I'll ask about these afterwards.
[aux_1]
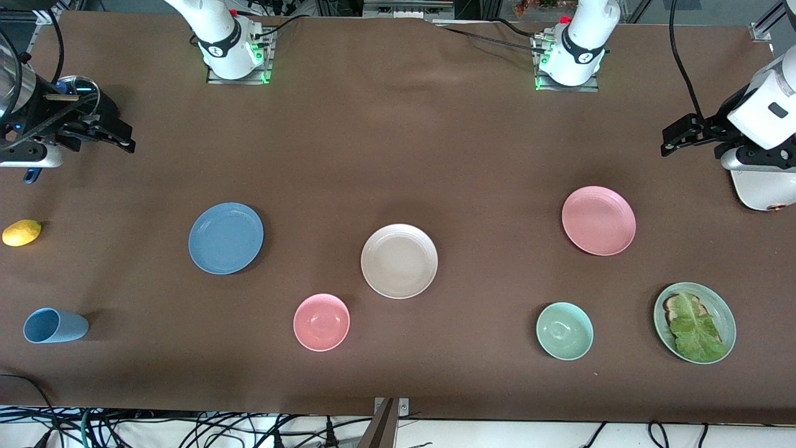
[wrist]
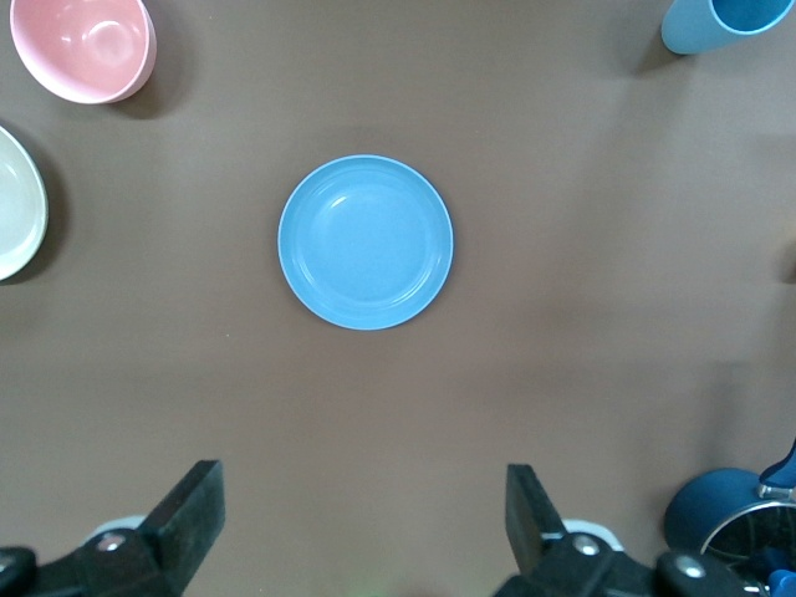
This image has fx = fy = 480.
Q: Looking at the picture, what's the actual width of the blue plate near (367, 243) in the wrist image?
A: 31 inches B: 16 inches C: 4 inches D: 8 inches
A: D
